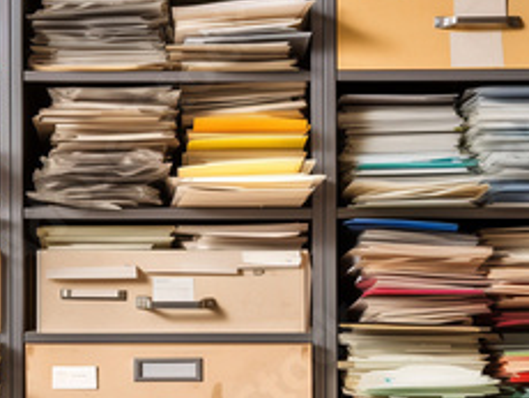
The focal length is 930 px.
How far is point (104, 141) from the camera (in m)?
1.921
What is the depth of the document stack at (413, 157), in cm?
196.9
